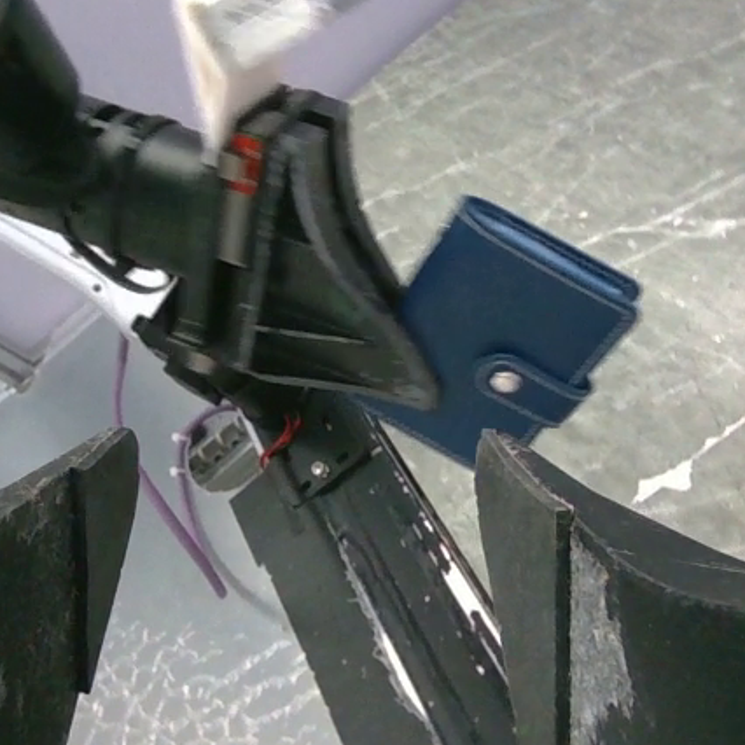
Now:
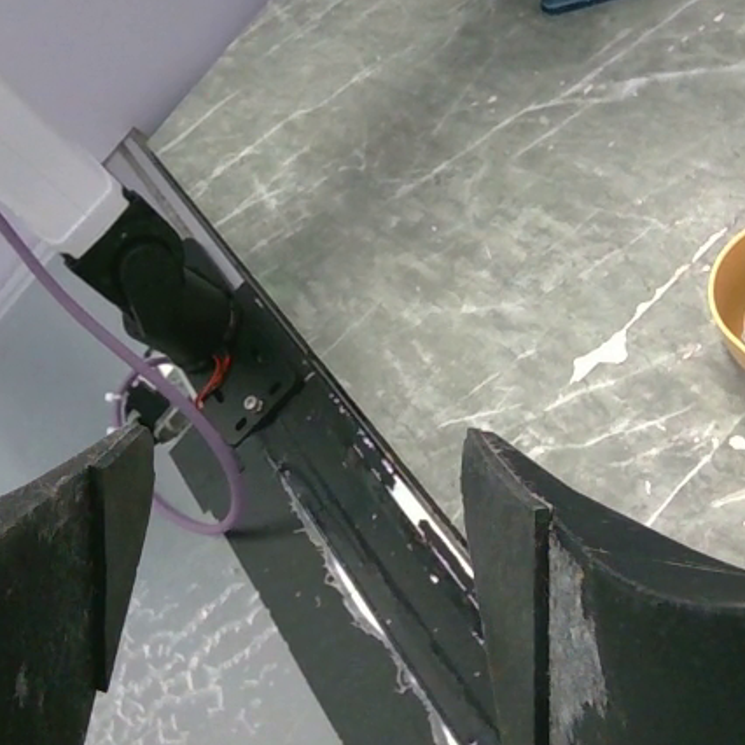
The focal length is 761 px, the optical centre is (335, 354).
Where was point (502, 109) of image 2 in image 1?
[592, 226]
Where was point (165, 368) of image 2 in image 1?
[233, 417]
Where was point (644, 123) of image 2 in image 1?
[729, 264]
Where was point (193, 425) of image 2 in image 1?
[255, 479]
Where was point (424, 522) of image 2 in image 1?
[475, 612]
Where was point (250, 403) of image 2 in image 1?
[317, 468]
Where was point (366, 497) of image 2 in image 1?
[421, 578]
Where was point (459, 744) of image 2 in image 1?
out of view
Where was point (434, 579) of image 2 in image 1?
[480, 669]
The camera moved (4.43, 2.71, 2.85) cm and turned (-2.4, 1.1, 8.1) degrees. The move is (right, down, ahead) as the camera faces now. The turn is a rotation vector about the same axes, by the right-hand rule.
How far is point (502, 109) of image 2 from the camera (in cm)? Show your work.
Same point in image 1: (592, 226)
Lens distortion: small
With the camera's turn undone = (592, 226) rotated by (2.4, -1.1, -8.1) degrees = (555, 160)
Shift in x = 555 − 502 = 53 px
Pixels from centre = 555 − 335 = 220 px
Depth = (focal length × move right − pixels from centre × move ahead) / shift = (761 × 4.43 − 220 × 2.85) / 53 = (3371.23 − 627) / 53 = 2744.23 / 53 = 51.8 cm
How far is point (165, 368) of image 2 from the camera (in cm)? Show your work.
Same point in image 1: (233, 417)
Lens distortion: small
With the camera's turn undone = (233, 417) rotated by (2.4, -1.1, -8.1) degrees = (226, 400)
Shift in x = 226 − 165 = 61 px
Pixels from centre = 226 − 335 = -109 px
Depth = (focal length × move right − pixels from centre × move ahead) / shift = (761 × 4.43 − (-109) × 2.85) / 61 = (3371.23 − (-310.65)) / 61 = 3681.88 / 61 = 60.4 cm
